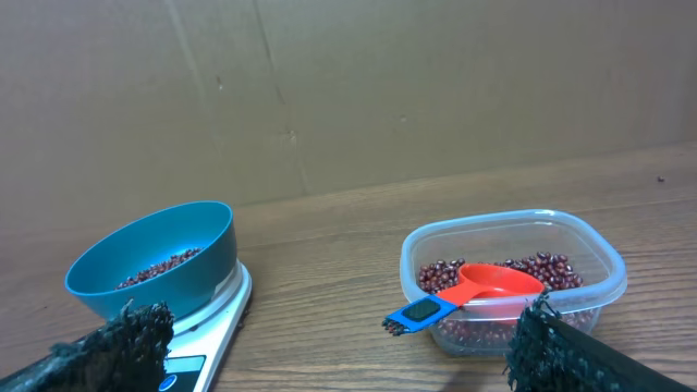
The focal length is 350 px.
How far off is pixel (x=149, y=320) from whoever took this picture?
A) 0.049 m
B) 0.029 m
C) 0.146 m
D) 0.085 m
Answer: D) 0.085 m
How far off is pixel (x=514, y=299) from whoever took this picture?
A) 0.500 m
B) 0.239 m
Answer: B) 0.239 m
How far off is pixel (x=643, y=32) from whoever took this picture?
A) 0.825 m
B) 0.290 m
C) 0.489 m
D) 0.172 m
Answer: C) 0.489 m
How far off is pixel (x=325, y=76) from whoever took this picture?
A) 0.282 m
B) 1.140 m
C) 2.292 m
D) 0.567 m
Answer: D) 0.567 m
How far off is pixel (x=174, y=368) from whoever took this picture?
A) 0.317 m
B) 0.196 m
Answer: A) 0.317 m
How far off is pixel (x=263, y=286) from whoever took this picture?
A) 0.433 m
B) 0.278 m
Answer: A) 0.433 m
